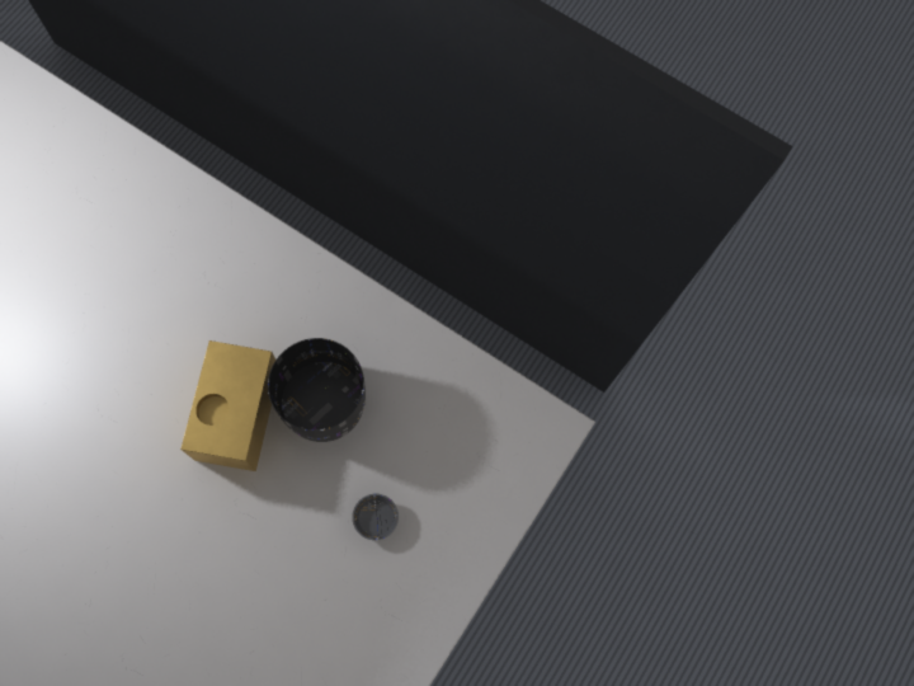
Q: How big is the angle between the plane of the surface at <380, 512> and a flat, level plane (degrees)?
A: 0 deg.
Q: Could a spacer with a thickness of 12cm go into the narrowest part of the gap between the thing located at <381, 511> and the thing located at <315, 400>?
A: No.
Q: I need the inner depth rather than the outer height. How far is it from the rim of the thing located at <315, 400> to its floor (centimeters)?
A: 9cm.
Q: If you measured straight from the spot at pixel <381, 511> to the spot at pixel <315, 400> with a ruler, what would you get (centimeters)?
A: 17cm.
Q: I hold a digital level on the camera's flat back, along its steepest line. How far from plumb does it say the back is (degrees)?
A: 73 deg.
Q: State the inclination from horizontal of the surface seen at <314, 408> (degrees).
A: 0 deg.
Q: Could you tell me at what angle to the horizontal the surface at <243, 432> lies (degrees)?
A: 0 deg.
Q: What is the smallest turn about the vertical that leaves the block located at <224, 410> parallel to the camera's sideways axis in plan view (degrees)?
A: 80 deg.
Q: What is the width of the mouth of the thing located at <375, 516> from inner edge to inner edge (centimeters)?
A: 5cm.
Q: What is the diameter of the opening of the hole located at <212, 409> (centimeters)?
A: 4cm.
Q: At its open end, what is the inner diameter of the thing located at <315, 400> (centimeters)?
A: 11cm.
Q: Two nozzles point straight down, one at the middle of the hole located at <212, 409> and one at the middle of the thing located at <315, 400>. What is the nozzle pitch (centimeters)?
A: 13cm.
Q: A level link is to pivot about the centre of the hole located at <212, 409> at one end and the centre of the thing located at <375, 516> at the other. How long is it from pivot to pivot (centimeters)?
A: 23cm.
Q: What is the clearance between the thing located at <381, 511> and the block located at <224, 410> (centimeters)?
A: 13cm.
